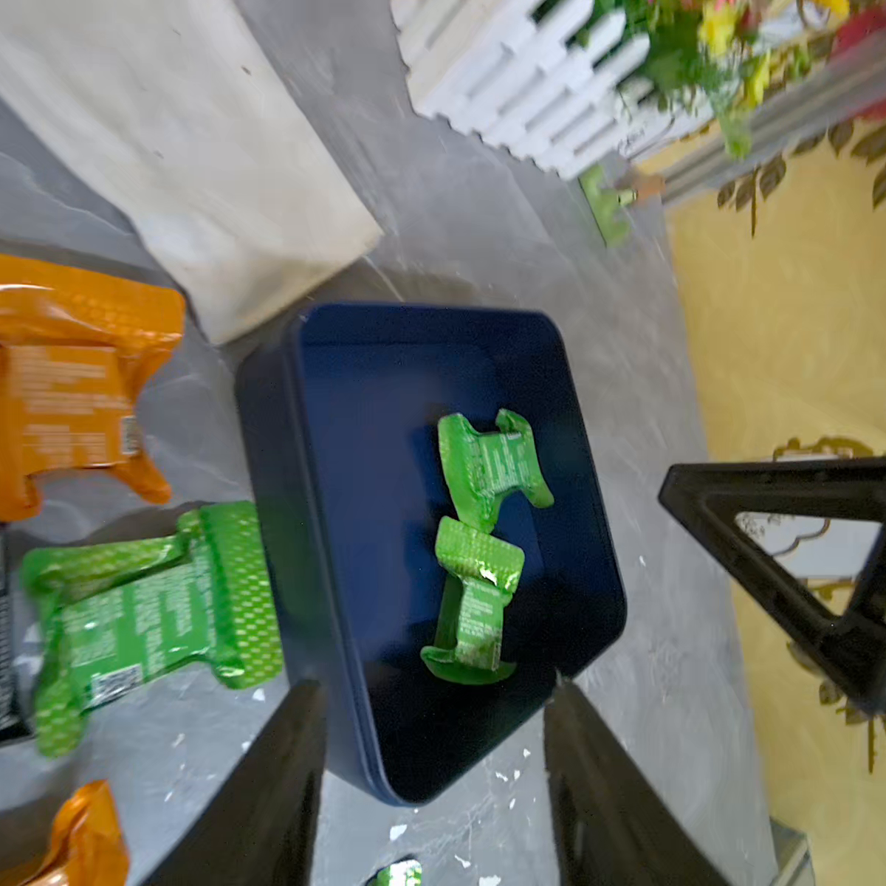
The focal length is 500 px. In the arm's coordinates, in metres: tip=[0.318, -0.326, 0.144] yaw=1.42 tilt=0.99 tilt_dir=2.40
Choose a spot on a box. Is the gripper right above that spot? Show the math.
Box: at (367, 461)
Going straight down, the gripper lands at: (427, 709)
Gap right in the image ≈ 0.072 m (measured parallel to the ground, though from here the point appears left of the landing spot)
Gap up in the image ≈ 0.081 m
Image right, in the arm's axes = (cos(yaw), sin(yaw)) = (cos(1.42), sin(1.42)) = (0.150, 0.989)
Image up, in the arm's axes = (-sin(yaw), cos(yaw)) = (-0.989, 0.150)
Move = gap right * image right + gap up * image up = 0.072 * (0.150, 0.989) + 0.081 * (-0.989, 0.150) = (-0.069, 0.083) m
New position = tip + move = (0.318, -0.326) + (-0.069, 0.083) = (0.249, -0.243) m
Distance to move = sqrt((-0.069)^2 + 0.083^2) = 0.108 m
Lined up (within 0.02 m)? 0.108 >= 0.02, so no
